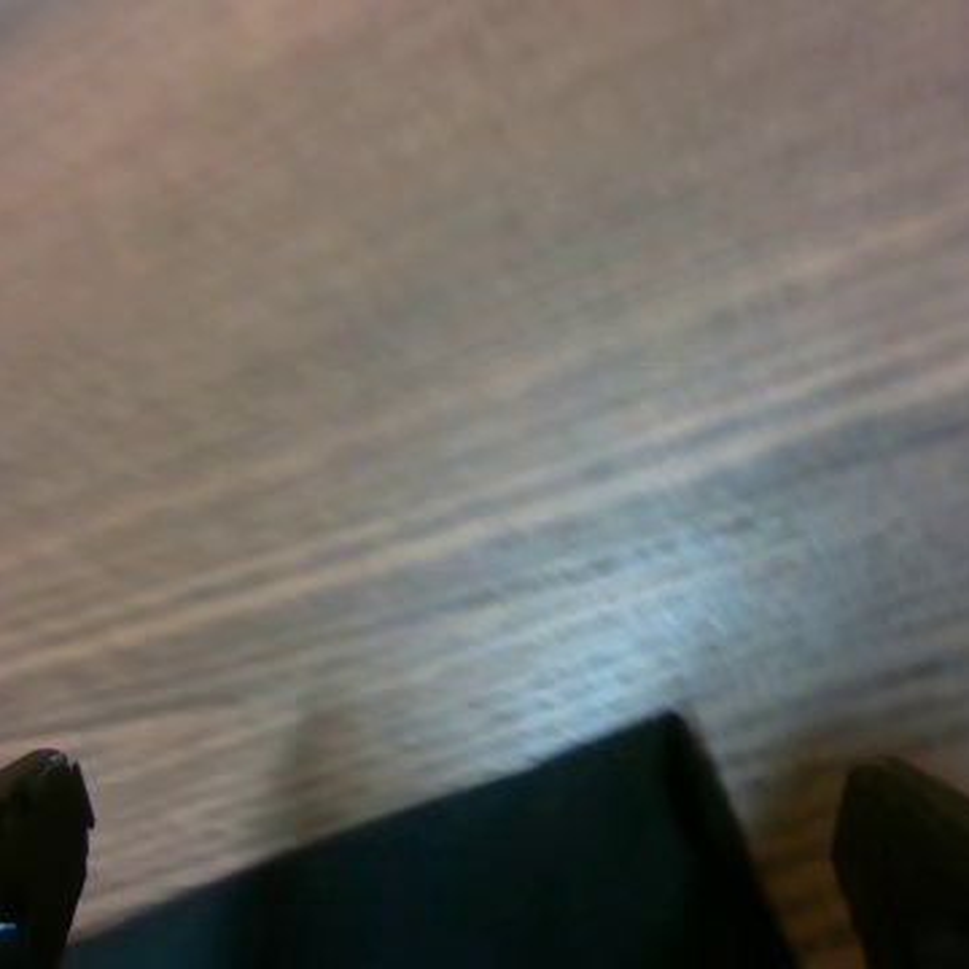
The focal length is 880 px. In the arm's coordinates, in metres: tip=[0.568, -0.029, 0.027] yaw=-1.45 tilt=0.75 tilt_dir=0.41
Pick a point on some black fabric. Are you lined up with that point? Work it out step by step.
Black fabric: pixel (571, 865)
Going straight down, the gripper lands at: (522, 786)
Offset right in the image ≈ 0.007 m
Offset up in the image ≈ -0.010 m
Image right, in the arm's axes = (cos(yaw), sin(yaw)) = (cos(-1.45), sin(-1.45)) = (0.121, -0.993)
Image up, in the arm's axes = (-sin(yaw), cos(yaw)) = (0.993, 0.121)
Move = offset right × image right + offset up × image up = 0.007 × (0.121, -0.993) + (-0.010) × (0.993, 0.121) = (-0.009, -0.008) m
New position = tip + move = (0.568, -0.029) + (-0.009, -0.008) = (0.559, -0.037) m
Distance to move = √((-0.009)² + (-0.008)²) = 0.012 m
Lined up (within 0.02 m)? 0.012 < 0.02, so yes
